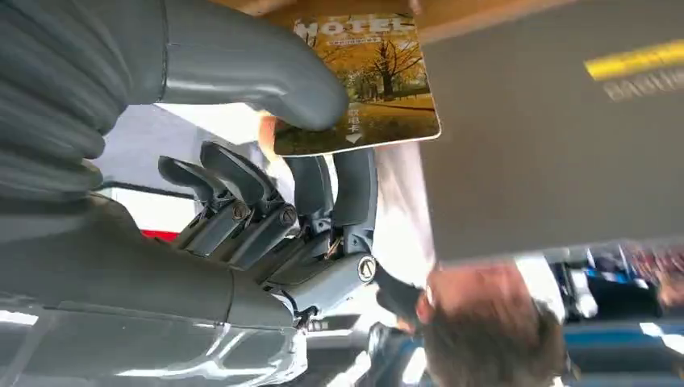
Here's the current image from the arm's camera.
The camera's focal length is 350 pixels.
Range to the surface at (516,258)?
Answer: 24.5 centimetres
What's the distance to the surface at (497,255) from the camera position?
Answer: 25.0 centimetres
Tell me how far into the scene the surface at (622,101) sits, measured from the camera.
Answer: 25.5 centimetres
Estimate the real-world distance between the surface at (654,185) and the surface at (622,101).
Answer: 6.8 centimetres
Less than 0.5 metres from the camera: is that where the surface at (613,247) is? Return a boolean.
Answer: True
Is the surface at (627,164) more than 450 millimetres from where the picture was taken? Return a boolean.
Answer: False
